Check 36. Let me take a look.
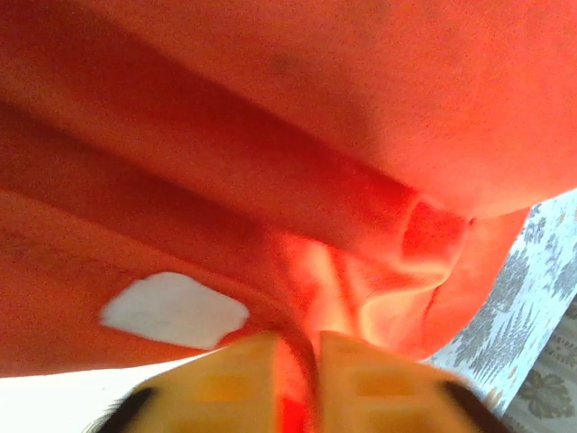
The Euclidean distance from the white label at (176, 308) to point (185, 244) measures 2.0cm.
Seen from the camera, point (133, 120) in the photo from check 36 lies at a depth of 7.7cm.
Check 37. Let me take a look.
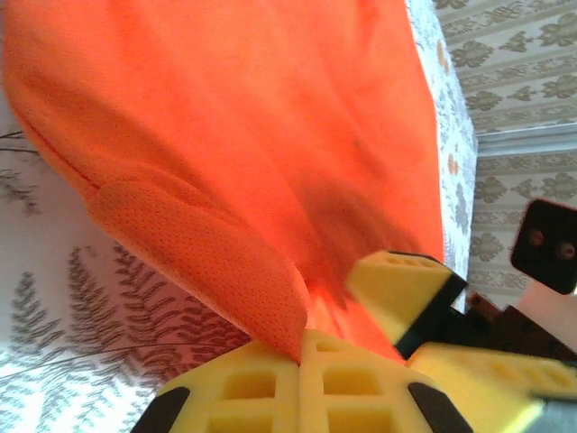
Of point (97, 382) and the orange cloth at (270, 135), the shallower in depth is point (97, 382).
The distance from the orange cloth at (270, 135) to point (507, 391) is 17.5cm.
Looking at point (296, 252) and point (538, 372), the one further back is point (296, 252).
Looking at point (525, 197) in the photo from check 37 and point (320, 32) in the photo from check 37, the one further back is point (525, 197) in the photo from check 37.
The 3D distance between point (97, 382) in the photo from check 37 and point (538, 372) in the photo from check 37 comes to 17.0cm.
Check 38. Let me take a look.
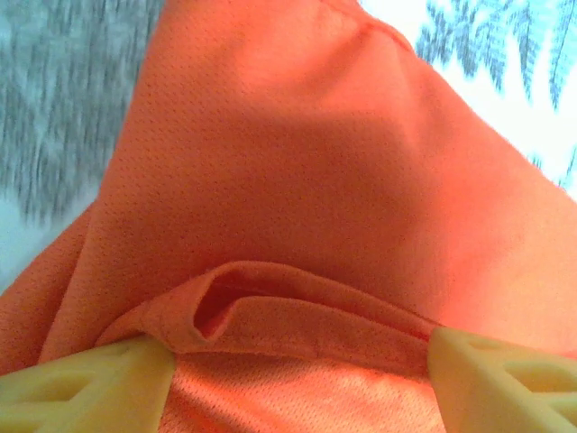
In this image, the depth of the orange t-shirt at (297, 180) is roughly 9.5cm.
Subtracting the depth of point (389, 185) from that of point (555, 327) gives 2.5cm.
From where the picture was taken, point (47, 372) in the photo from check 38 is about 7.1cm away.
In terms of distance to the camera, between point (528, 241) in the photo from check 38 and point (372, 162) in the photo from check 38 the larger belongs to point (528, 241) in the photo from check 38.
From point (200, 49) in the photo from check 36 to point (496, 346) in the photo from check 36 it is 36.4cm.
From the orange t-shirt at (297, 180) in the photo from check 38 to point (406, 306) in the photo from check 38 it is 5.1cm.
